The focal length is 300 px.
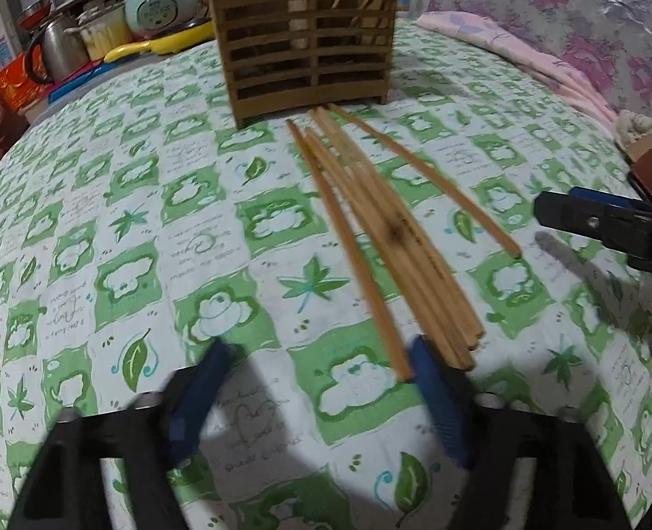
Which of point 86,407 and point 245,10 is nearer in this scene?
point 86,407

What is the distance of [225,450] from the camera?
9.5 cm

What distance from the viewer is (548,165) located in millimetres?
202

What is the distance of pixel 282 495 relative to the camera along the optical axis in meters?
0.086

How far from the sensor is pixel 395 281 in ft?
0.457

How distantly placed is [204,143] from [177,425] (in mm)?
205

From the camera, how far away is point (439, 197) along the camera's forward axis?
17.4cm

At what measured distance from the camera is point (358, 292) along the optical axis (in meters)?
0.137

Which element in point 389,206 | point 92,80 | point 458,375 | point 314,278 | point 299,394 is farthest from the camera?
point 92,80

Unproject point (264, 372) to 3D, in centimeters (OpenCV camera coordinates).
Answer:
(-2.5, 4.3, 11.5)

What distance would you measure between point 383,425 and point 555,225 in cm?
12.9

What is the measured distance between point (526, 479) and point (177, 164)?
27.6 centimetres

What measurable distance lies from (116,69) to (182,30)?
199 mm

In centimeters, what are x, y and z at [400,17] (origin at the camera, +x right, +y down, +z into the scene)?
(17.9, -57.9, 51.5)

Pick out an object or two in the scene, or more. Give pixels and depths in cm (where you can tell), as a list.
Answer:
- yellow pan (162, 45): 41.7 cm
- slatted wooden holder (304, 47): 18.7 cm
- rice cooker (160, 3)
- kettle (59, 47)
- green-and-white tablecloth (133, 273): 13.9 cm

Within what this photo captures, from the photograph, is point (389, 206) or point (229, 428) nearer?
point (229, 428)

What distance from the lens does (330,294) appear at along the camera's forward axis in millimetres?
136

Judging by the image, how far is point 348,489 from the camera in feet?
0.290
